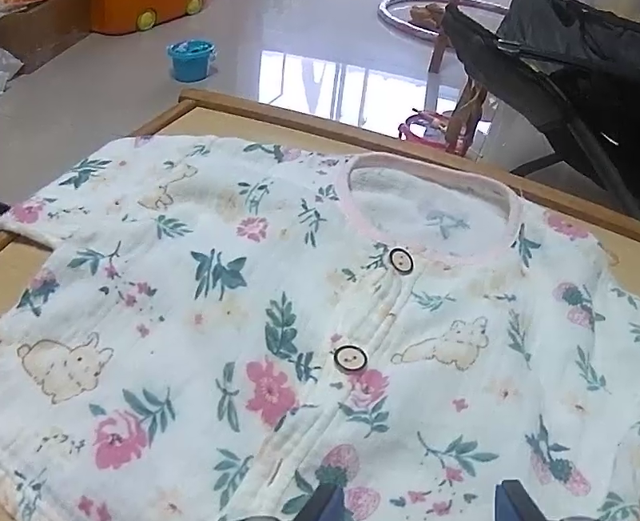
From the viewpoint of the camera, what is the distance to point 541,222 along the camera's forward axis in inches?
13.55

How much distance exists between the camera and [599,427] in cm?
23.5

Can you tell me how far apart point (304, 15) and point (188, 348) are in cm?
224.9

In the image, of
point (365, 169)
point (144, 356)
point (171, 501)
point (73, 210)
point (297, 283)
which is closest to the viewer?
point (171, 501)

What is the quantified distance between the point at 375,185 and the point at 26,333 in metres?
0.23

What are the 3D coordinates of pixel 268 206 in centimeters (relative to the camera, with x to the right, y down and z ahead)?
(-3.0, -3.1, 34.0)

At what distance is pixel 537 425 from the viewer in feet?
0.75

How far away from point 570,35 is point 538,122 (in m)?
0.36

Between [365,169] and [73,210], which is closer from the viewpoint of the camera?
[73,210]

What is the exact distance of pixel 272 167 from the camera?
38.3cm

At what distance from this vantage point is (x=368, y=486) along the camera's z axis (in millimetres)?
212

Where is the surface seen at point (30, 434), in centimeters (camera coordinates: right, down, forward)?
(-12.3, 6.6, 21.9)

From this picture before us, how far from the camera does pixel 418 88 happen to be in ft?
5.71

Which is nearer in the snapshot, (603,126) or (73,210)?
(73,210)

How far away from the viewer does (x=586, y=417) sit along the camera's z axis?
0.24 m

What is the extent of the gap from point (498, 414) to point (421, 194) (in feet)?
0.59

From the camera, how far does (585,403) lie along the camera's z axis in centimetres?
24.7

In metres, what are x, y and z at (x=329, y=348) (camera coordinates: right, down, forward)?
(0.004, 0.039, 0.265)

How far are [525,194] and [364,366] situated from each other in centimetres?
20.5

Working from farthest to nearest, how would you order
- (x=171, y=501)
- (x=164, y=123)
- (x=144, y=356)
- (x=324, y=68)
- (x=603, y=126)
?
(x=324, y=68)
(x=603, y=126)
(x=164, y=123)
(x=144, y=356)
(x=171, y=501)

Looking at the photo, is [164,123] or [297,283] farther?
[164,123]

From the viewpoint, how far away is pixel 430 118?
4.332 feet

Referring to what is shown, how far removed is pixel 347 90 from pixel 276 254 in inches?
57.73
